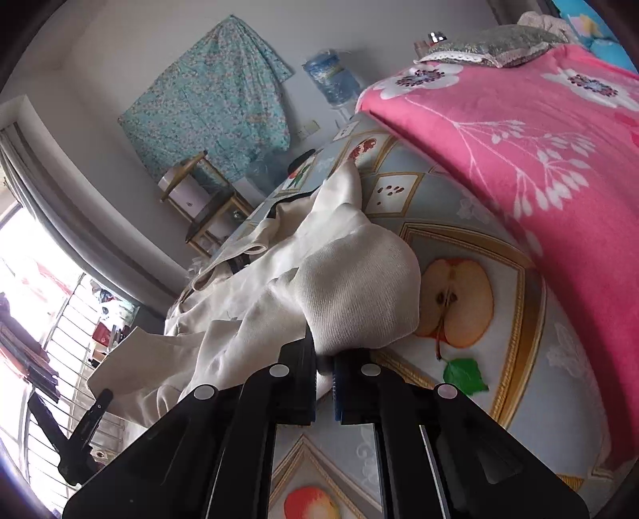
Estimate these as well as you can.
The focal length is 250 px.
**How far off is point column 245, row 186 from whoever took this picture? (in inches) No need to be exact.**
70

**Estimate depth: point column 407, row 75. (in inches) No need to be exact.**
19

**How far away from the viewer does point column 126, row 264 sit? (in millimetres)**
1302

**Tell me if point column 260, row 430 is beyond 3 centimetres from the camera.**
yes

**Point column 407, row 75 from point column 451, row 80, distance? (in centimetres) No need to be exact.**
18

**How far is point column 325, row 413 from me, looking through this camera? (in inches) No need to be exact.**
7

